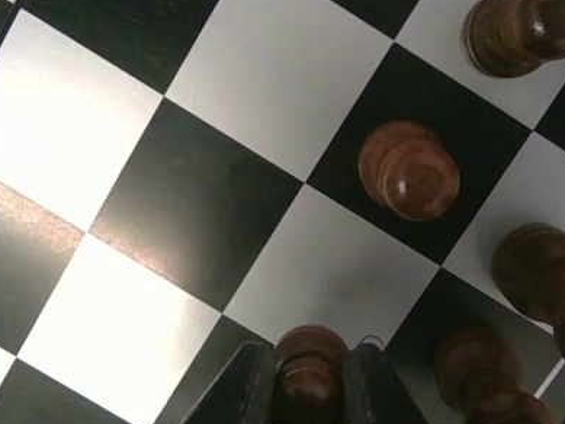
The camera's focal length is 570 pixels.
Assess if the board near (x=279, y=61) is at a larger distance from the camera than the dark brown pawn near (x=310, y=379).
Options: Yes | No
Yes

